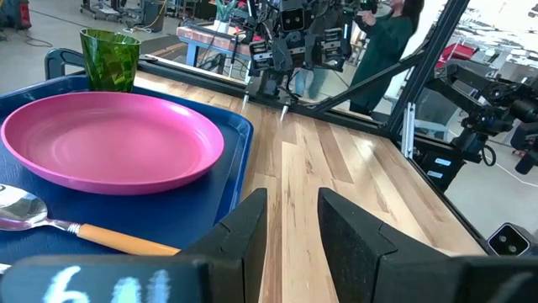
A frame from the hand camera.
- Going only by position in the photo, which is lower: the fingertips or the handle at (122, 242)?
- The handle at (122, 242).
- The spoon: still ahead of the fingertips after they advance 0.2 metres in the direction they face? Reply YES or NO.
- NO.
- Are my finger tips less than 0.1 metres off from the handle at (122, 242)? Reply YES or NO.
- NO.
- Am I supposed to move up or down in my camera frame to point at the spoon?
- Down.
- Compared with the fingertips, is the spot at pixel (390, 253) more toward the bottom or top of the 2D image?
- Bottom.
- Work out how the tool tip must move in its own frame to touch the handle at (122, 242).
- Left 0.144 metres; down 0.102 metres; forward 0.103 metres.
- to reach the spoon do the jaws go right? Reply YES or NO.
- NO.
